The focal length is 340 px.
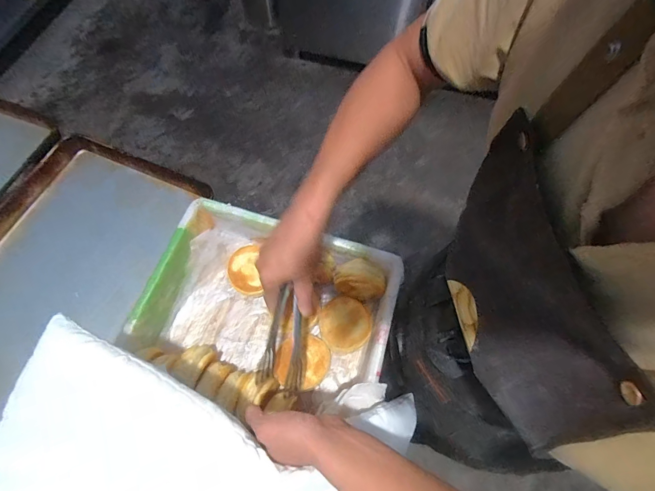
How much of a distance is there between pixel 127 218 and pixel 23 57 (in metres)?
1.970

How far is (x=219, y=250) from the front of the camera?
0.700 meters

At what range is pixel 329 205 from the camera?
441 mm

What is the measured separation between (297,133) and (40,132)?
1.297m

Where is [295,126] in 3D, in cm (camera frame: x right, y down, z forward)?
(-18.7, -70.4, 202.2)

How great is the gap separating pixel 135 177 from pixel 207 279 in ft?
1.105

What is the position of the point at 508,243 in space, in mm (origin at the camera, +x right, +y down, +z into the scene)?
(150, -2, 285)

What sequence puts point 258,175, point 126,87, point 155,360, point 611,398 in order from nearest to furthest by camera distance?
point 611,398, point 155,360, point 258,175, point 126,87

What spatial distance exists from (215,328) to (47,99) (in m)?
2.404

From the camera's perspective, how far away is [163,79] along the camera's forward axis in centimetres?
199.9

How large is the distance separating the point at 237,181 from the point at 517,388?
5.468ft

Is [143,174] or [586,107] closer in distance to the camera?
[586,107]

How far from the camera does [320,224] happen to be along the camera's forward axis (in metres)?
0.440

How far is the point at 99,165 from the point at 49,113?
1.707 metres

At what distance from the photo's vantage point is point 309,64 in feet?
6.700

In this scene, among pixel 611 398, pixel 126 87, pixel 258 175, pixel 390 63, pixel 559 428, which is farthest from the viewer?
pixel 126 87

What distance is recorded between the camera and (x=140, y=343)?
23.36 inches

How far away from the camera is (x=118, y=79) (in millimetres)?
2149

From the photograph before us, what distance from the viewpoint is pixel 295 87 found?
6.632ft

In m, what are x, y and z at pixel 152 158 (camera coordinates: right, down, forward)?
(-0.911, -0.452, 1.791)

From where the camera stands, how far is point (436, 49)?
369mm

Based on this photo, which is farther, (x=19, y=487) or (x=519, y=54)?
(x=19, y=487)

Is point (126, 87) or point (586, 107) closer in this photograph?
point (586, 107)
